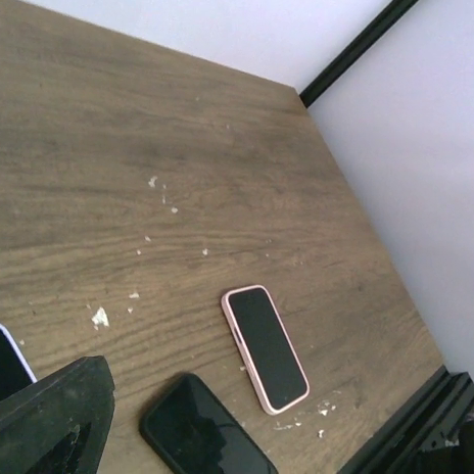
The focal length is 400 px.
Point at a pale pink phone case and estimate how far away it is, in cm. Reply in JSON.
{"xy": [235, 330], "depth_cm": 47.1}
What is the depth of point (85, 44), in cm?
55.8
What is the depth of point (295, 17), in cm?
77.1
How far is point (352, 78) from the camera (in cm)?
94.2
